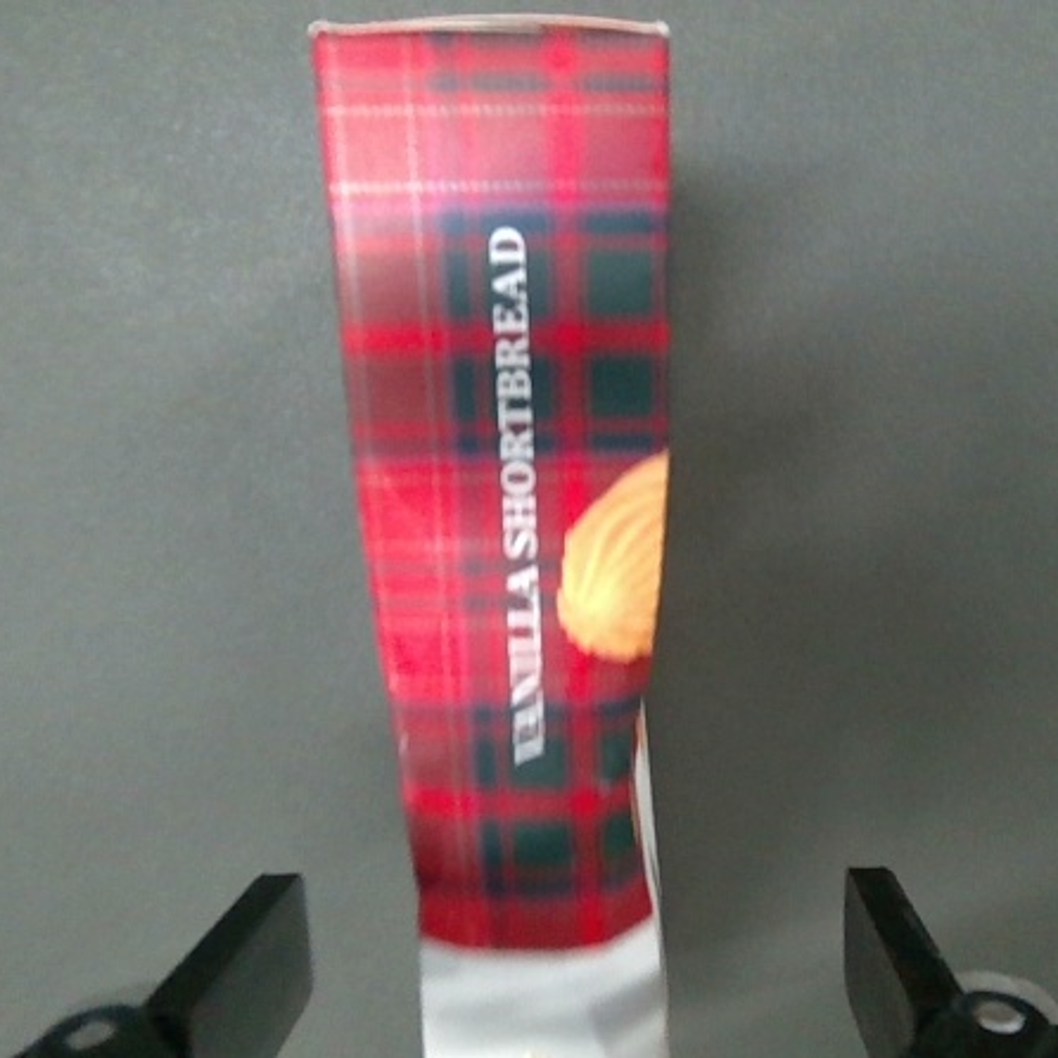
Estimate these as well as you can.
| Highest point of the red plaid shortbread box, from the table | 10.0 cm |
